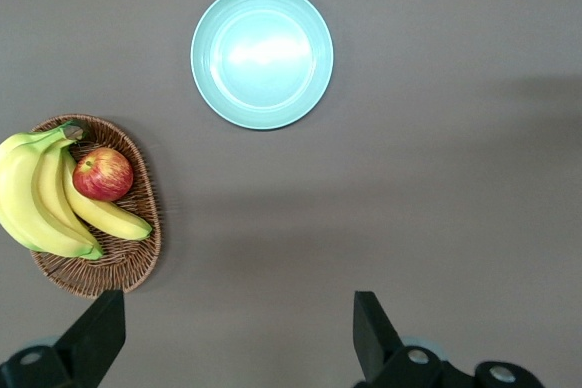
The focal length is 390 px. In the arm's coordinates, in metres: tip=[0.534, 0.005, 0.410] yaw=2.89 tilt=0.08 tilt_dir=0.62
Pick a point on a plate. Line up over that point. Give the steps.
Plate: pixel (260, 45)
Spot straight below the gripper: (272, 152)
Gap right in the image: about -0.016 m
Gap up in the image: about 0.154 m
Image right, in the arm's axes = (cos(yaw), sin(yaw)) = (cos(2.89), sin(2.89)) = (-0.969, 0.249)
Image up, in the arm's axes = (-sin(yaw), cos(yaw)) = (-0.249, -0.969)
Move = gap right * image right + gap up * image up = -0.016 * (-0.969, 0.249) + 0.154 * (-0.249, -0.969) = (-0.023, -0.153) m
Goal = tip + move = (0.534, 0.005) + (-0.023, -0.153) = (0.511, -0.148) m
Distance to move = sqrt((-0.023)^2 + (-0.153)^2) = 0.155 m
Lined up already (within 0.02 m)? 0.155 >= 0.02, so no
